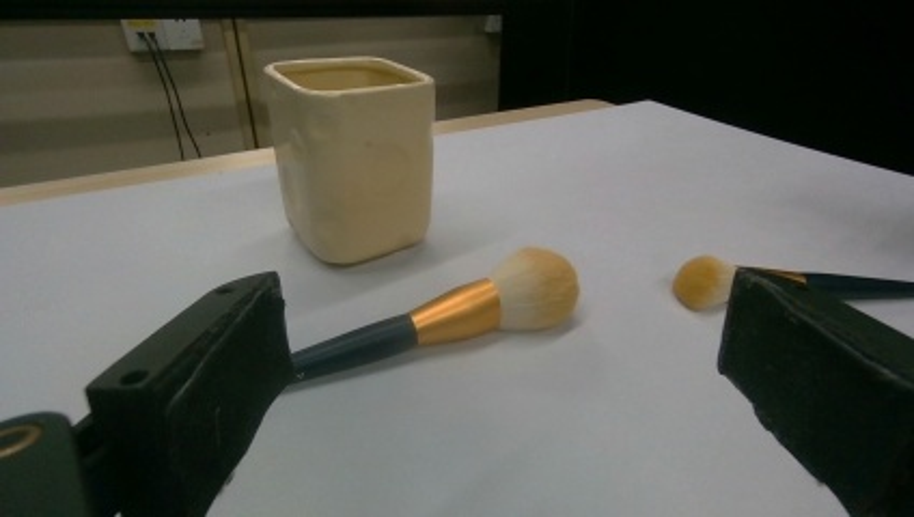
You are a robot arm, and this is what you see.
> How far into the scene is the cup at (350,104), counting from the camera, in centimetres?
23.8 cm
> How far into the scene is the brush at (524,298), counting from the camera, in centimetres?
24.0 cm
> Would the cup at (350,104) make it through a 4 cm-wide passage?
no
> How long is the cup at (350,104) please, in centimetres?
13.3 cm
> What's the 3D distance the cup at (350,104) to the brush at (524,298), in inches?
5.2 in
